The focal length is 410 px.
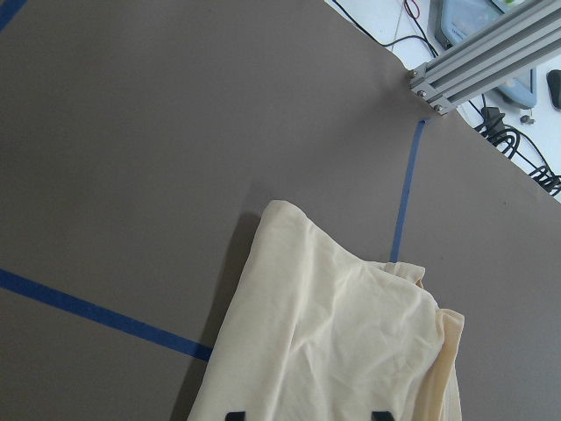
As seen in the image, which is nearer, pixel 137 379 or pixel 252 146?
pixel 137 379

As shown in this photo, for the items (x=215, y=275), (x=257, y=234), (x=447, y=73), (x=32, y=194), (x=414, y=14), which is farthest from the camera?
(x=414, y=14)

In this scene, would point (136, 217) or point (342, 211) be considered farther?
point (342, 211)

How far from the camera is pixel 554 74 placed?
1.012 meters

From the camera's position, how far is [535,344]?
21.14 inches

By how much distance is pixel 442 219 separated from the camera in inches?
19.45

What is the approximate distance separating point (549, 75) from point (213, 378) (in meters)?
1.118

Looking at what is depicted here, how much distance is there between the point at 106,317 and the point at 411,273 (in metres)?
0.307

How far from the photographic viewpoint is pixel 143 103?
0.327 m

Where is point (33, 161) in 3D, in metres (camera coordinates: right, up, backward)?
(-0.168, 0.035, -0.276)

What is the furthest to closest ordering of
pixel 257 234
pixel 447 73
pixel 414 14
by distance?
pixel 414 14 > pixel 447 73 > pixel 257 234

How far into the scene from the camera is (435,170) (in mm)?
508

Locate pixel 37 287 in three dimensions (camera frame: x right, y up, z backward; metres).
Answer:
(-0.156, -0.048, -0.261)

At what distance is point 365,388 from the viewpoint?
0.371 meters

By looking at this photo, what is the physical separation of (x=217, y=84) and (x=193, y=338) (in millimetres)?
219

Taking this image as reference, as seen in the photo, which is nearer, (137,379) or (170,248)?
(137,379)

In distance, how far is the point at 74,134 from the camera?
29.4cm

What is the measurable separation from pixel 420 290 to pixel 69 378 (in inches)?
13.22

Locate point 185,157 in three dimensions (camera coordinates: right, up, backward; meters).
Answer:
(-0.079, 0.046, -0.336)

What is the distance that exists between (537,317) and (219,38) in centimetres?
54.0

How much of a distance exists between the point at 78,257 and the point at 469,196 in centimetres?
46.5

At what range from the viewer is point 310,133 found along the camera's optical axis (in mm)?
414

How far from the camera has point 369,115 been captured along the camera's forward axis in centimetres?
46.7
